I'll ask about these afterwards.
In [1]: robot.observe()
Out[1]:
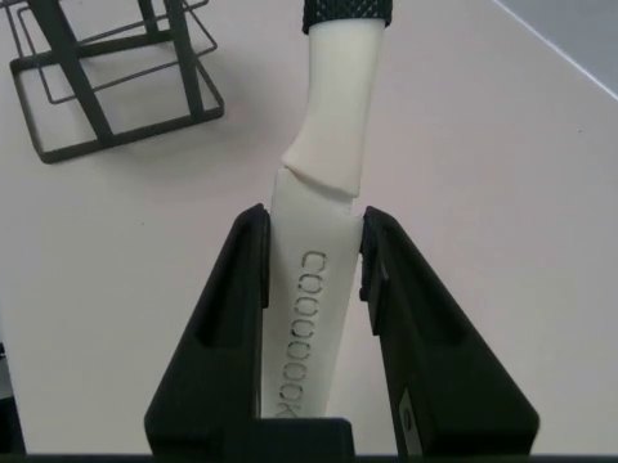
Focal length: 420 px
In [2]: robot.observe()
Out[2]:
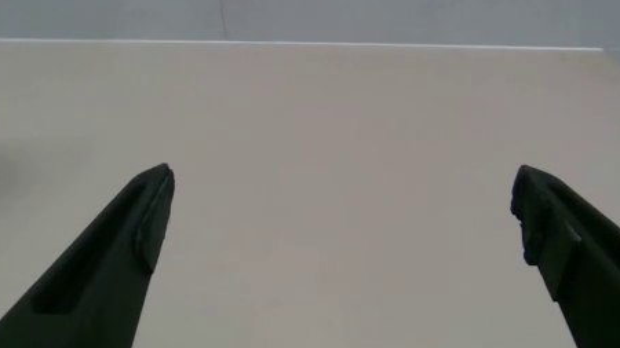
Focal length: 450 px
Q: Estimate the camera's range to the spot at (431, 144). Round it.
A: ~0.51 metres
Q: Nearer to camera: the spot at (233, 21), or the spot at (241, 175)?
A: the spot at (241, 175)
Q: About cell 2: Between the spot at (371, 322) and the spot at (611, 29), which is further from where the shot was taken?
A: the spot at (611, 29)
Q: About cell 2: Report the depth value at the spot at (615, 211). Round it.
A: ~0.43 metres
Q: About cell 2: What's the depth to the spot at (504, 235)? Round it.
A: ~0.40 metres
